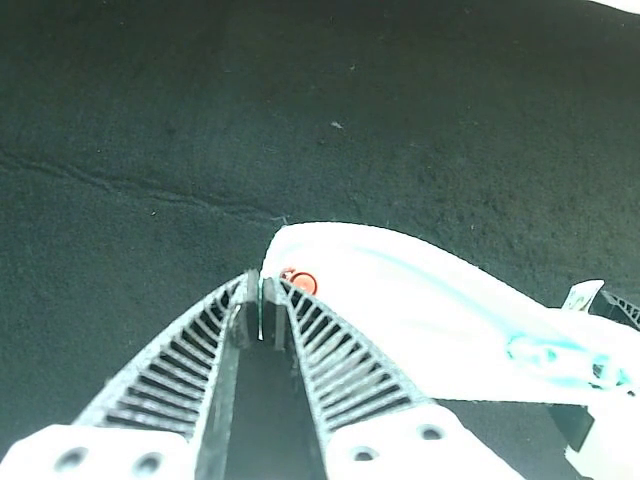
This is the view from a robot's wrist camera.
> So how far away from us is the pouch at pixel <410, 294> in this picture in inches?
6.9 inches
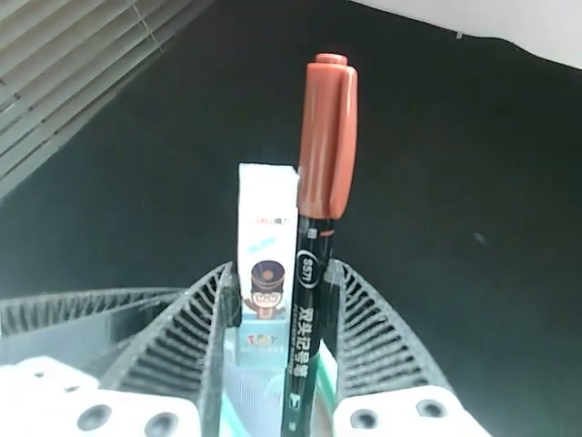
> So how far away from us is the white eraser box at pixel <264, 238> in this picture in inches?
4.9 inches
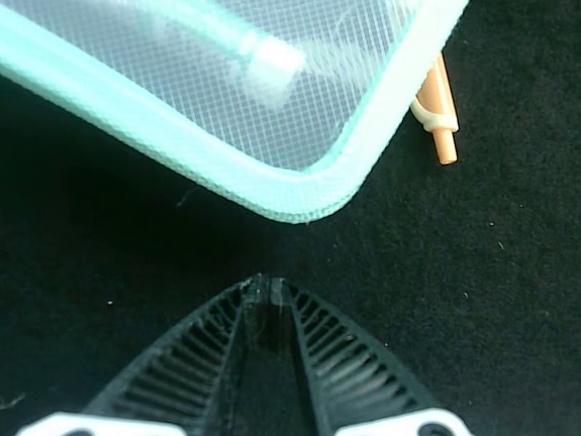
> So how far away from us is the spot at pixel <454, 192> in this picture in inches?
6.7 inches
